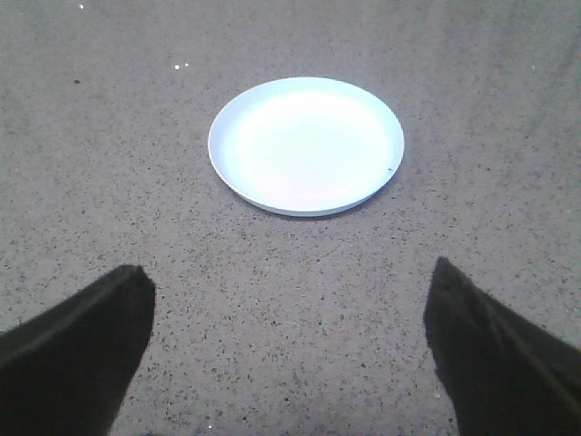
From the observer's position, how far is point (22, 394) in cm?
6.8

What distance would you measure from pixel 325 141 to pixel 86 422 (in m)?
0.384

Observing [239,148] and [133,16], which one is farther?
[133,16]

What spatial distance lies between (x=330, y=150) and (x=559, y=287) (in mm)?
222

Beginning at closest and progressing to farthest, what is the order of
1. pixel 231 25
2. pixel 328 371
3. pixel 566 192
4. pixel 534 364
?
pixel 534 364, pixel 328 371, pixel 566 192, pixel 231 25

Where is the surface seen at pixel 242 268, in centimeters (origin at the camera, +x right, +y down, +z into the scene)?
(-3.9, 5.6, 35.5)

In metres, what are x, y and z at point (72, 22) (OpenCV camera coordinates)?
(-0.302, -0.242, 0.619)

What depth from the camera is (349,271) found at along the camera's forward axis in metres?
0.350

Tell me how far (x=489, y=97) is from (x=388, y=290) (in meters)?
0.269

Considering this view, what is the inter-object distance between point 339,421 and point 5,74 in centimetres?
53.8

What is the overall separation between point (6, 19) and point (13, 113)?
234mm

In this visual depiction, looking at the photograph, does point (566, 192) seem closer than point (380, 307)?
No

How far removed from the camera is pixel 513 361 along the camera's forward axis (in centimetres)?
7.6

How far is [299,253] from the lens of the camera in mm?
362

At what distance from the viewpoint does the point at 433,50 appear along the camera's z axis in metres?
0.548

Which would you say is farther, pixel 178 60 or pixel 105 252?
pixel 178 60

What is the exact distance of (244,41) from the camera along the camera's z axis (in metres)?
0.575

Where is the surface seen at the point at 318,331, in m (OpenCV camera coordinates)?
(0.019, 0.096, 0.320)

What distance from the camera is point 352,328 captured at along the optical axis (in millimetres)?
321

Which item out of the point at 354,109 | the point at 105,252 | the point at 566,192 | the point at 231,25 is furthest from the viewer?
the point at 231,25

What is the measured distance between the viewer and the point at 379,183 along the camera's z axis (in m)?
0.393

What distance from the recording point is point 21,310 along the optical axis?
337 millimetres

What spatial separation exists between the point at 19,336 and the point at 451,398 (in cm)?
8.4
